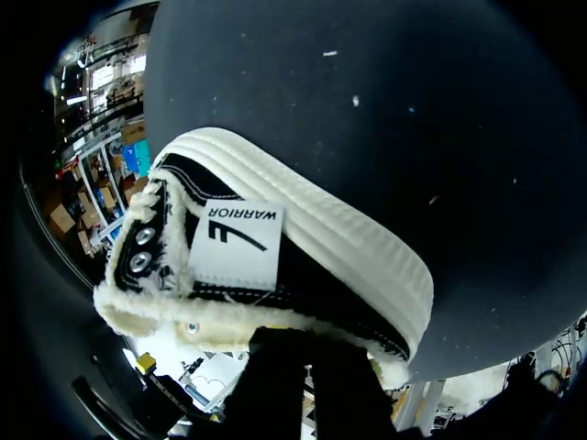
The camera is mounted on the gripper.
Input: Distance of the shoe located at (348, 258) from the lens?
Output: approximately 7.2 centimetres
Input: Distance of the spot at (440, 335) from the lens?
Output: approximately 8.9 centimetres
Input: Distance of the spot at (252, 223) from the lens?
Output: approximately 7.3 centimetres
